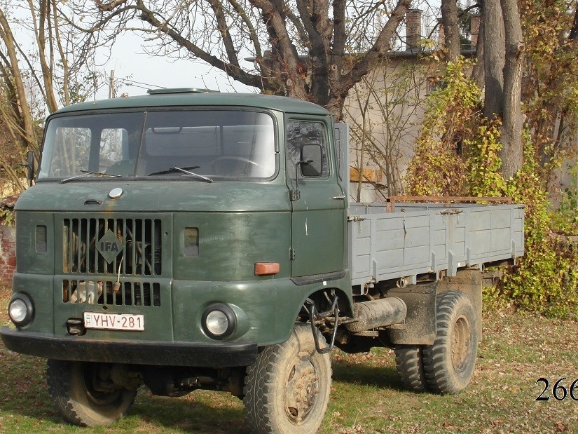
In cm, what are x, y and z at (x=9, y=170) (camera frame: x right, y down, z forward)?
(-599, -100, 1944)

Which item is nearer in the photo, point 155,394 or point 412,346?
point 155,394

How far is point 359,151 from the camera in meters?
22.4

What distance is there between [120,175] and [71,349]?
54.5 inches

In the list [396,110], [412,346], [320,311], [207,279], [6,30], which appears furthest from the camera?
[396,110]

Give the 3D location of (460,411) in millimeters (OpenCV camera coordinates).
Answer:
(1586, 1795, 8573)

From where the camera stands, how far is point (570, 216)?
15678mm

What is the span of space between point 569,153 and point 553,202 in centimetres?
203

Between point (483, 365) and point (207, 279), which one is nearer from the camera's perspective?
point (207, 279)

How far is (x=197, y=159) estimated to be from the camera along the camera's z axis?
699 centimetres

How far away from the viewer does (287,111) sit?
725 centimetres

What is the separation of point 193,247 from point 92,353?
1080mm

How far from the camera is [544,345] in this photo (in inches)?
482

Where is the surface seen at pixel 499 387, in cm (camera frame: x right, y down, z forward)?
(222, 179, 977)

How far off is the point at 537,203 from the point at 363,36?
17.2ft

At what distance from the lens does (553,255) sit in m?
14.8

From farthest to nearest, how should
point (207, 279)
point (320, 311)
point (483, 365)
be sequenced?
point (483, 365) > point (320, 311) > point (207, 279)

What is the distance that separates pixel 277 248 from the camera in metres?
6.79

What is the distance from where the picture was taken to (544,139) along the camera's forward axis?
17830 millimetres

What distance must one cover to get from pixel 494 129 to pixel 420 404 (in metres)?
8.05

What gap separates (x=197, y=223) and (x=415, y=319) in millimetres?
3330

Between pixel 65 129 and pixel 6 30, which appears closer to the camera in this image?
pixel 65 129

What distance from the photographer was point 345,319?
311 inches
